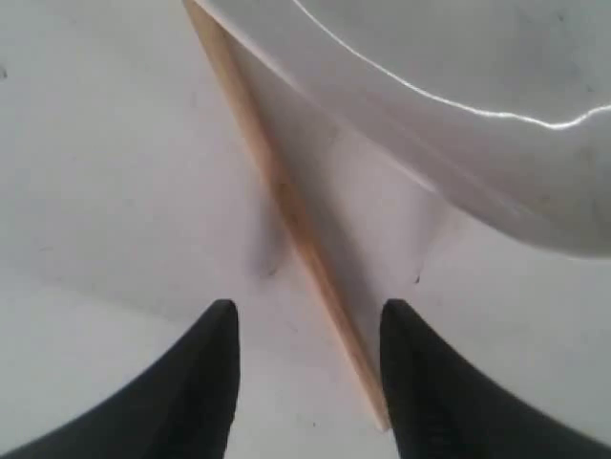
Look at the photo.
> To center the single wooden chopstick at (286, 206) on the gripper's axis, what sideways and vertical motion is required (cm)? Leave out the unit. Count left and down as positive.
[+0.7, -2.5]
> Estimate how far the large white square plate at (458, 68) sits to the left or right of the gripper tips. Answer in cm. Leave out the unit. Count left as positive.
-4.4
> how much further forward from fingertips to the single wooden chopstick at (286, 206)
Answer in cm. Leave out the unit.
2.5
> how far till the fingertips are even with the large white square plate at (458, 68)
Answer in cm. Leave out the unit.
4.5
